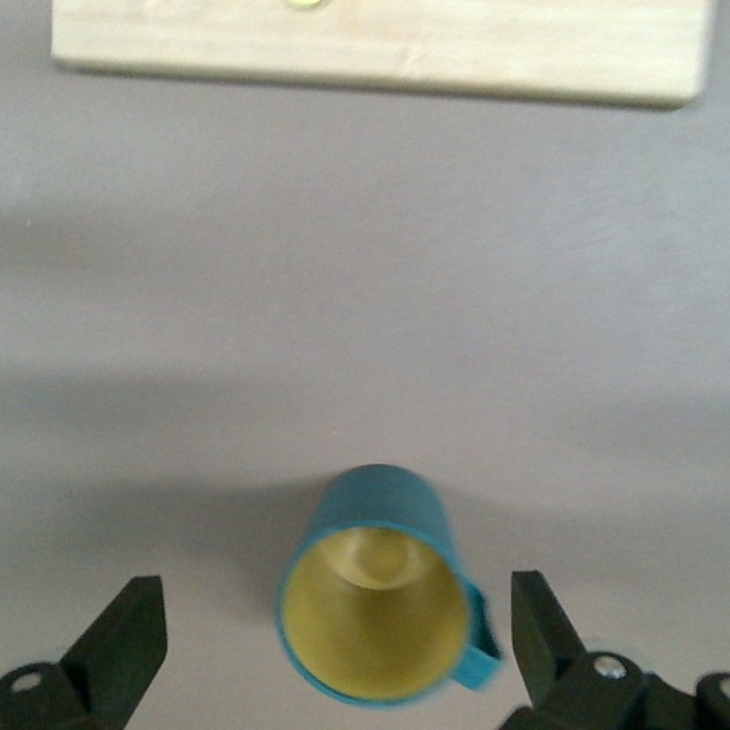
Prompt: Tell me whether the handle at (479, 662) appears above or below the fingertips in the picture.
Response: below

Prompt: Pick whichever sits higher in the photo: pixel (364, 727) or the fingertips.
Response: the fingertips

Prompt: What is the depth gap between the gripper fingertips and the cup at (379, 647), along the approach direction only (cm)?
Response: 10 cm

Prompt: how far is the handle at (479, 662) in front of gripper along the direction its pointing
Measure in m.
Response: 0.10 m

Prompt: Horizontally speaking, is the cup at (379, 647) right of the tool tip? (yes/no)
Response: yes

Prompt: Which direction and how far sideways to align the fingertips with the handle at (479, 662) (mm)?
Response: 57 mm right

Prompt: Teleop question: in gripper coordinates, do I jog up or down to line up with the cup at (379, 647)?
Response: down

